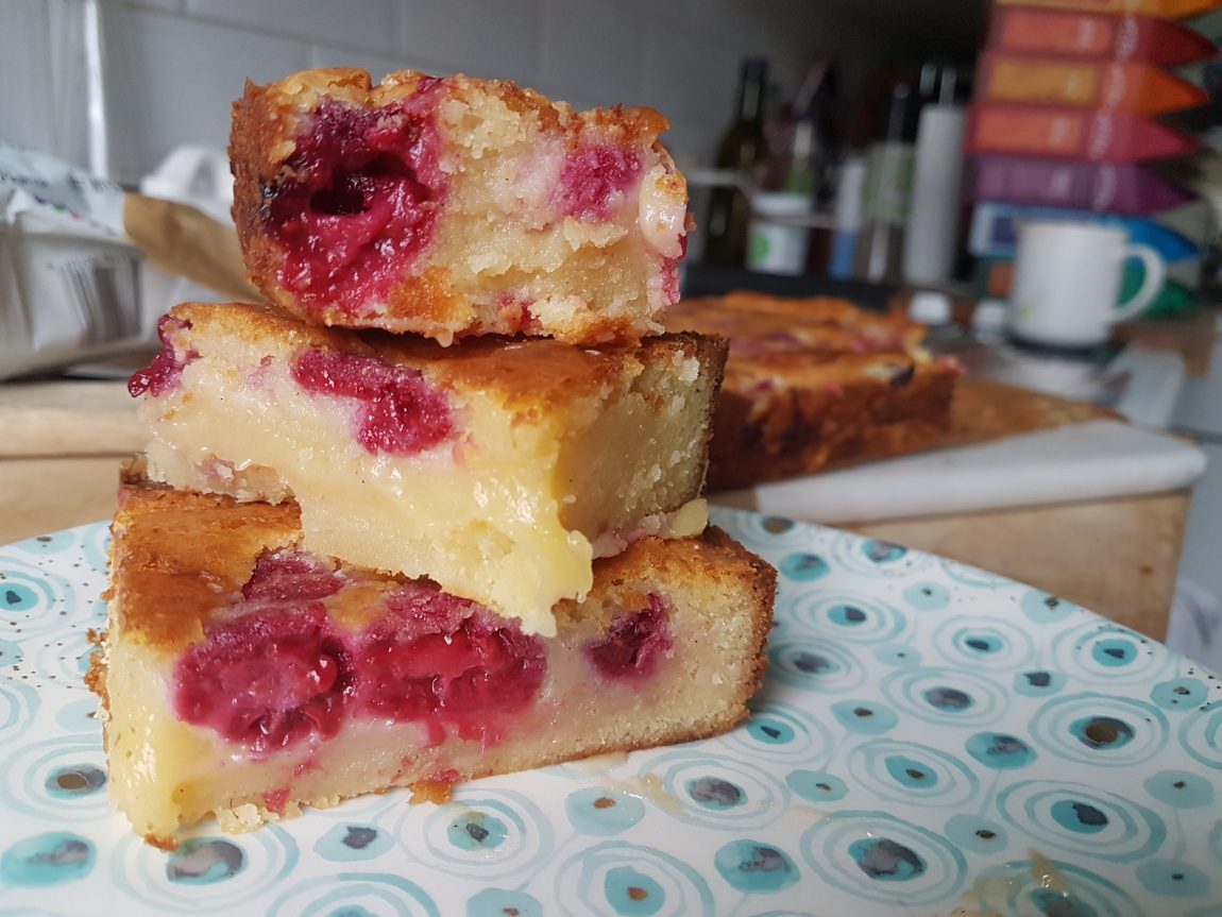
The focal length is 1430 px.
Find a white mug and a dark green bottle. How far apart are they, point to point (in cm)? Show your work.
White mug: pixel (1075, 283), depth ≈ 116.2 cm
Dark green bottle: pixel (741, 165), depth ≈ 148.2 cm
Difference in the image plane ≈ 29.2 cm
Depth difference = 148.2 − 116.2 = 32.0 cm
Straight-line distance = √(difference in the image plane² + depth difference²) = √(29.2² + 32.0²) = 43.3 cm
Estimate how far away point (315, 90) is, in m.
0.528
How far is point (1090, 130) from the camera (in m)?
1.366
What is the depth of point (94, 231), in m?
0.767
